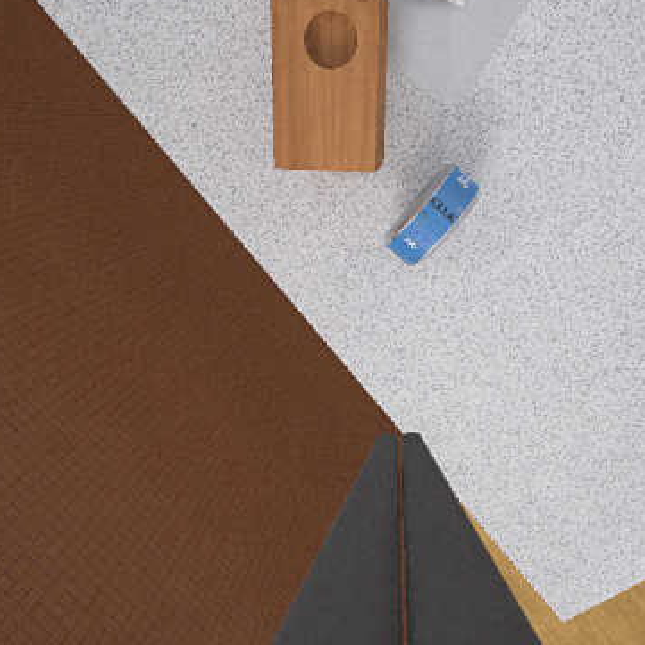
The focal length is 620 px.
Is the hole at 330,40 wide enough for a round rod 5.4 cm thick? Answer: no
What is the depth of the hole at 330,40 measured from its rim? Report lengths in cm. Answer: 1.6
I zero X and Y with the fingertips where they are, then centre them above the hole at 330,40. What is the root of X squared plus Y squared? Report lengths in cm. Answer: 14.7
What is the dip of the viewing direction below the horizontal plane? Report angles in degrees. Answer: 69
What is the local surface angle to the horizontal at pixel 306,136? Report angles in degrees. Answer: 0
